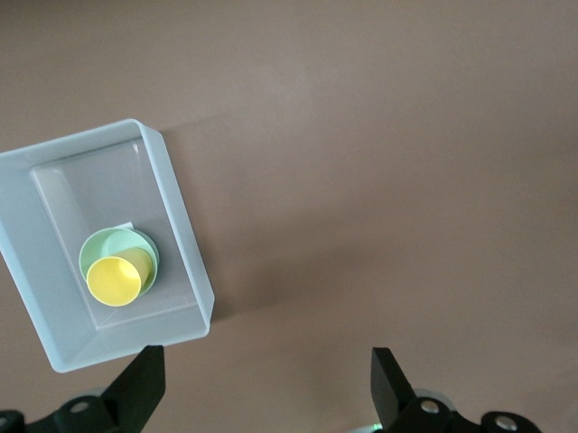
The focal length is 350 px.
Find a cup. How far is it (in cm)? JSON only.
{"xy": [114, 280], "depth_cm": 49.9}
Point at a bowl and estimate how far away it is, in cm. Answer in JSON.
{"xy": [97, 245], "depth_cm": 56.6}
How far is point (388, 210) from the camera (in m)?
0.594
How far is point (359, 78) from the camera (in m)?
0.549
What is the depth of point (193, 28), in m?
0.527
